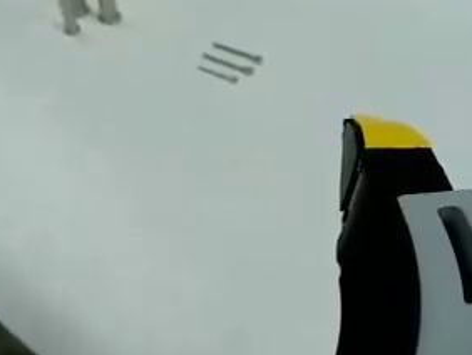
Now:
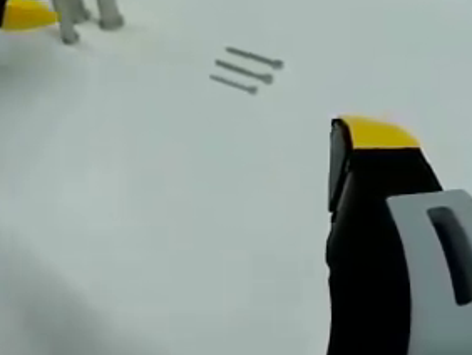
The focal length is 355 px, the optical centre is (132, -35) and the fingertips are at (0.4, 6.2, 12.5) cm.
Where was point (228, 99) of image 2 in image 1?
[212, 90]
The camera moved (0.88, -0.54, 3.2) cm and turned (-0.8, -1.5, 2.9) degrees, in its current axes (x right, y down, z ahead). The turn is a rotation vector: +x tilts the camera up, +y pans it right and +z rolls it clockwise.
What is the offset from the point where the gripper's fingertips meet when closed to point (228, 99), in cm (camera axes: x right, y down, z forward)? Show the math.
Same point in image 1: (212, 90)
Lens distortion: too large to triangulate
Estimated depth ≈ 25.2 cm
Right of the camera ≈ 7.4 cm
Down from the camera ≈ 10.3 cm
Offset = (right, down, depth) - fingertips = (7.4, 10.3, 25.2) - (0.4, 6.2, 12.5) = (7.0, 4.1, 12.7) cm
Between the fingers? no
